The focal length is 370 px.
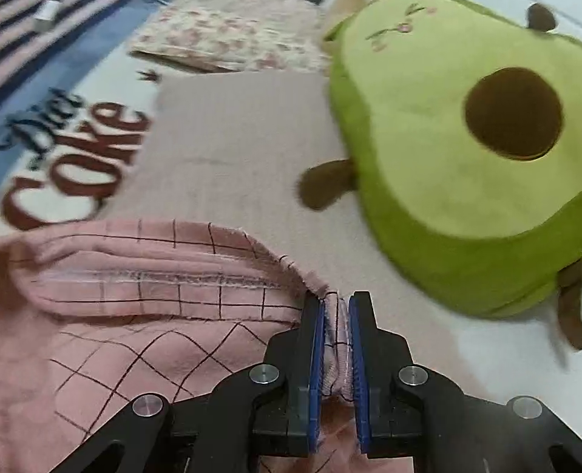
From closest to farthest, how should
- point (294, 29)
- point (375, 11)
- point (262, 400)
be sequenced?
point (262, 400), point (375, 11), point (294, 29)

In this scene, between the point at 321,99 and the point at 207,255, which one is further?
the point at 321,99

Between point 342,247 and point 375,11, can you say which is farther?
point 375,11

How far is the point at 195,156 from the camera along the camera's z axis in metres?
0.295

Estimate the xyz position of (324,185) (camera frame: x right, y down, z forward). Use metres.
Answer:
(0.028, -0.043, 0.314)

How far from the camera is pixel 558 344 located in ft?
0.858

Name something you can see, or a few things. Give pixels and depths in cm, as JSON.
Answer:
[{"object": "avocado plush", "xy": [479, 163], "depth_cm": 25.5}, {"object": "pink pillow", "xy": [242, 132], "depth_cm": 33.0}]

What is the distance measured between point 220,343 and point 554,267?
0.251 meters

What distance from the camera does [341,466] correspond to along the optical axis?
0.142 meters

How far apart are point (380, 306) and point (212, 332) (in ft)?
0.468

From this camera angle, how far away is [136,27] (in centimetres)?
58.0

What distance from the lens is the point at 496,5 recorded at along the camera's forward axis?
0.455 m

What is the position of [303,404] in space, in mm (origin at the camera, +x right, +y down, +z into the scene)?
(2, 36, 74)

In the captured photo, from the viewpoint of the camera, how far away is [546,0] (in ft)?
1.231

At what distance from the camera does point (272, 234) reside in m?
0.265

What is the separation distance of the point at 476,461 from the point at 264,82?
41.6cm

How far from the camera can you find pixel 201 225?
0.560 ft

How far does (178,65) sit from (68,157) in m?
0.293
